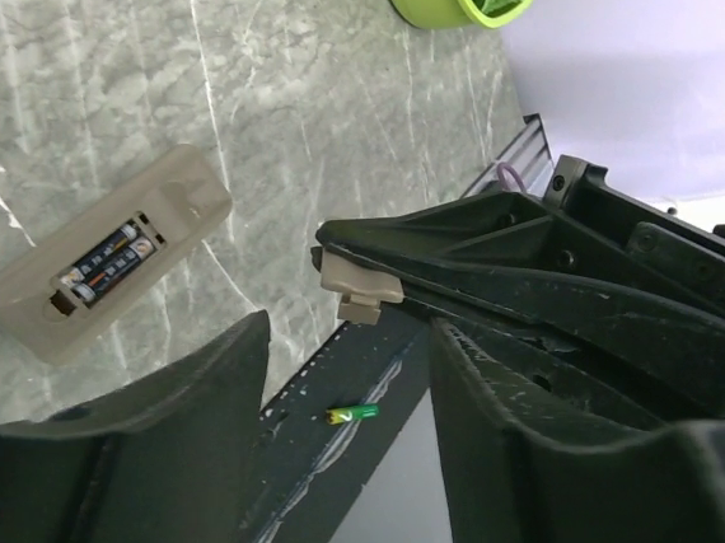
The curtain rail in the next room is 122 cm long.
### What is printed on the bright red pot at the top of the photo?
The pot at the top is bright green, not red, and no printing can be seen on it.

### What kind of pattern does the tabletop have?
It has a mottled grey marble-like pattern with pale veins.

### Please identify which of the spot at pixel [283, 342] and the spot at pixel [249, 338] is nearest the camera.
The spot at pixel [249, 338].

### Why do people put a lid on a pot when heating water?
A lid keeps the heat in, so the water boils sooner.

### Let me know the depth of the thin beige battery cover at [360, 286].
Approximately 5.9 inches.

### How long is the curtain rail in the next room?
The curtain rail is 122 cm long.

### Tell me how far into the scene the remote control at [103, 257] sits, measured from the camera.
Approximately 9.4 inches.

### Report the depth value at the spot at pixel [111, 295].
Approximately 9.5 inches.

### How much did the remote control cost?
Can't tell from the photo.

